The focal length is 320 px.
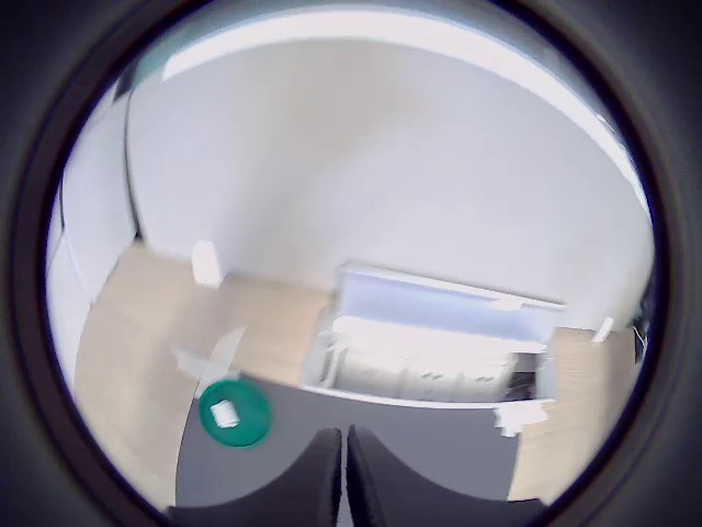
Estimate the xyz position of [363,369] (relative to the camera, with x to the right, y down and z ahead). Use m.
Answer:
(0.012, 0.122, 0.376)

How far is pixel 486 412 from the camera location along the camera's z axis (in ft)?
0.941

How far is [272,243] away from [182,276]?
181 millimetres

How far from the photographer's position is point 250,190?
292mm

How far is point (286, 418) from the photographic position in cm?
27.8

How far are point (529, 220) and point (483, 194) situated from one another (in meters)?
0.059

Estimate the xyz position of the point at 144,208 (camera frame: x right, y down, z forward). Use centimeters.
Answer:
(-31.7, -9.7, 33.9)

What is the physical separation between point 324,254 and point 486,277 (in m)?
0.181

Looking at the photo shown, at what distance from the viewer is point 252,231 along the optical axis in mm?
333

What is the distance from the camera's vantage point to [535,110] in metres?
0.164

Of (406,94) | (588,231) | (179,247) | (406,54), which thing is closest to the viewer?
(406,54)

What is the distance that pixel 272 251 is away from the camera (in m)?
0.350

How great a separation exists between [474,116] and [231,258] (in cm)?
32.6

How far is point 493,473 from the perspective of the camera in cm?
22.1

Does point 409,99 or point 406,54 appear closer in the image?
point 406,54

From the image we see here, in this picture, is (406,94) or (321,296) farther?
(321,296)

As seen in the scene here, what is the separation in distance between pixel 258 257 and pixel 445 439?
12.00 inches

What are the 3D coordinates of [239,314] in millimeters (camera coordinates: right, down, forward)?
(-143, 53, 364)

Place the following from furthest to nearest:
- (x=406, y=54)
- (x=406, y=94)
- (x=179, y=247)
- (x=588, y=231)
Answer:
(x=179, y=247) → (x=588, y=231) → (x=406, y=94) → (x=406, y=54)

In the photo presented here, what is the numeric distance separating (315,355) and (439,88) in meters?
0.303

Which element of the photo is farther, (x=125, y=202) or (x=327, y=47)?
(x=125, y=202)

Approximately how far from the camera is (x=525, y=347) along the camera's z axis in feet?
1.172

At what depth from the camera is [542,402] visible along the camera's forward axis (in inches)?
11.22
